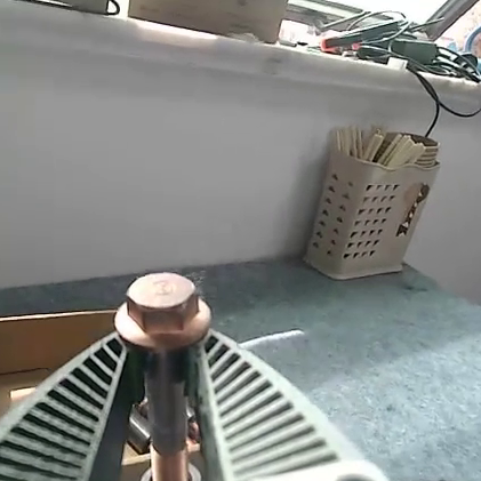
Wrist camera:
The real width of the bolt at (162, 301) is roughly 16 mm.
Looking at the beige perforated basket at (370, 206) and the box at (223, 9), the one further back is the beige perforated basket.
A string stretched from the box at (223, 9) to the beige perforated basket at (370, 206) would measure 289 mm.
